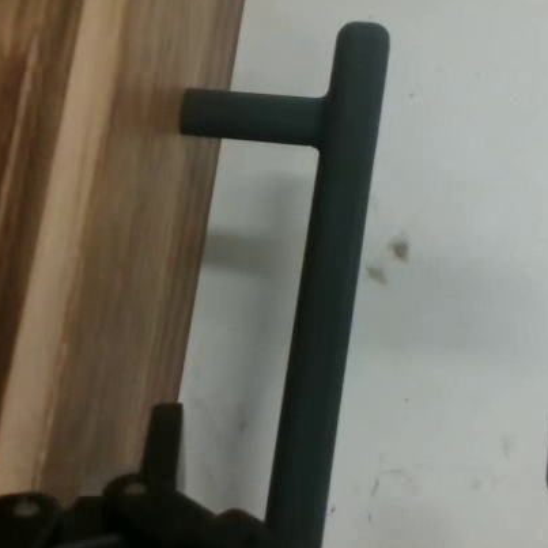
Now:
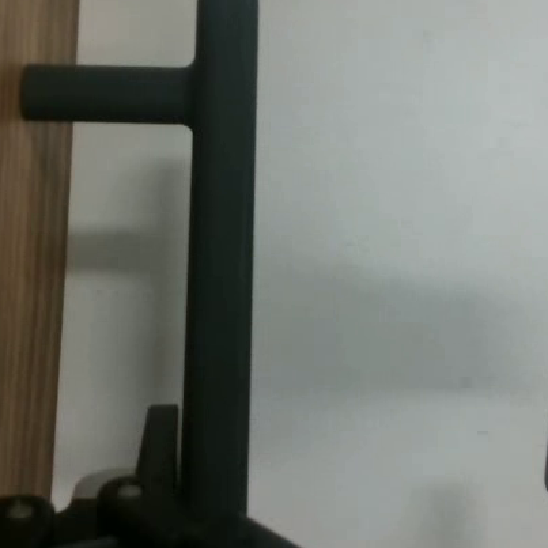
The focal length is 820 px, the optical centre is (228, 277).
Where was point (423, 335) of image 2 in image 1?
out of view
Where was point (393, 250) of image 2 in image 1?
out of view
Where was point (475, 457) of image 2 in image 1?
out of view
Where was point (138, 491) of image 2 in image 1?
on the gripper
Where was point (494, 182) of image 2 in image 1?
out of view
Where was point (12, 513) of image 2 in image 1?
on the gripper
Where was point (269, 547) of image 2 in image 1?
on the gripper
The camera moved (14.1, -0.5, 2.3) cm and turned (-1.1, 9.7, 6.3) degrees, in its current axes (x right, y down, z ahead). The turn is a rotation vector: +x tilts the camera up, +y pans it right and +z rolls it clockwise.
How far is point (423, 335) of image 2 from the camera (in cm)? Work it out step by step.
In image 1: out of view, so can't triangulate
Depth ≈ 25.4 cm
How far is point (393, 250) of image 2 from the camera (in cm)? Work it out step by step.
In image 1: out of view, so can't triangulate
Depth ≈ 25.7 cm
